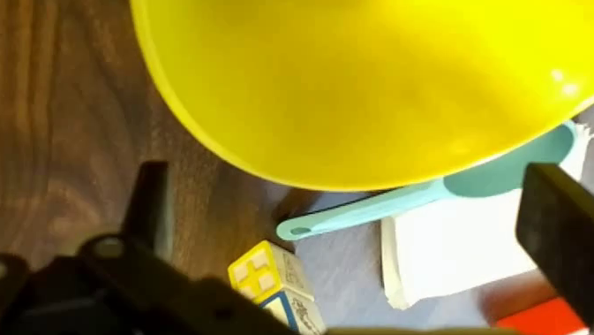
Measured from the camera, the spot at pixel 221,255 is 344 mm away.
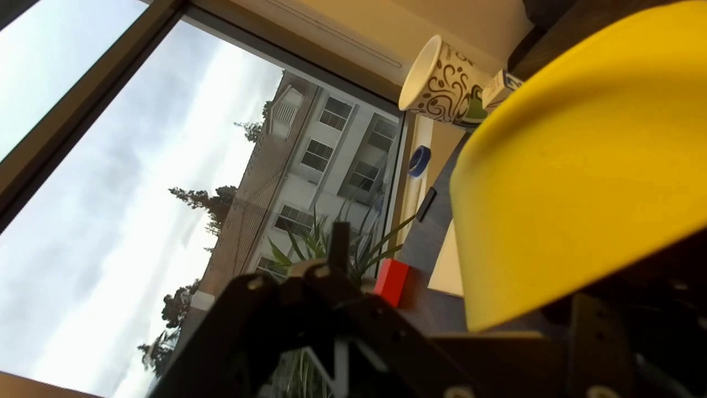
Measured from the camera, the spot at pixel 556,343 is 96 mm away.
